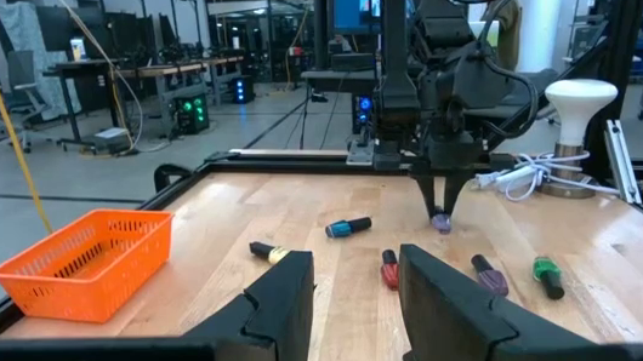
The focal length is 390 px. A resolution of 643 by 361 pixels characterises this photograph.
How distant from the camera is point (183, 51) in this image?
13.398 ft

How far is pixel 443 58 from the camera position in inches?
19.33

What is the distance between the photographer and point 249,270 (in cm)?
45.3

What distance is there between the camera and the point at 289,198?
25.91 inches

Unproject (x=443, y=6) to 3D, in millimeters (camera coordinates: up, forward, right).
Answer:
(232, 528, 163)

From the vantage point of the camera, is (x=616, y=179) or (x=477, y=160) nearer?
(x=477, y=160)

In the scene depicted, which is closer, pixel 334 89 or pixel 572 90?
pixel 572 90

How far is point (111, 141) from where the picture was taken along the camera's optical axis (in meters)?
3.50

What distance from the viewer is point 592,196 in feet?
2.05

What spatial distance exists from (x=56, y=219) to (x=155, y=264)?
232.6 cm

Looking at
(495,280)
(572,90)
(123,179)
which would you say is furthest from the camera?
(123,179)

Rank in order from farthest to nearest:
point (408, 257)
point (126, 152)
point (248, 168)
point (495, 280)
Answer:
point (126, 152), point (248, 168), point (495, 280), point (408, 257)

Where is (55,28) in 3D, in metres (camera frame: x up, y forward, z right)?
(1.431, 3.662, -2.505)

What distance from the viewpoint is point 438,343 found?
3.07 inches

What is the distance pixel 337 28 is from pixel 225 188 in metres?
0.81

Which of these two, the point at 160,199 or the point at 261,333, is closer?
the point at 261,333

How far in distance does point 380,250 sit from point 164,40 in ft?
13.78

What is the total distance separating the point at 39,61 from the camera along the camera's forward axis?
3.81 metres

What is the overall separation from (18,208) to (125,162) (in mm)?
869

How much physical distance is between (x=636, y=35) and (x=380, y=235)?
1.754 ft

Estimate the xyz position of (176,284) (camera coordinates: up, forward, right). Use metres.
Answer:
(-0.115, 0.430, -0.161)

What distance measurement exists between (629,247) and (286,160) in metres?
0.58

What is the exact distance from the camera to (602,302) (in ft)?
1.24
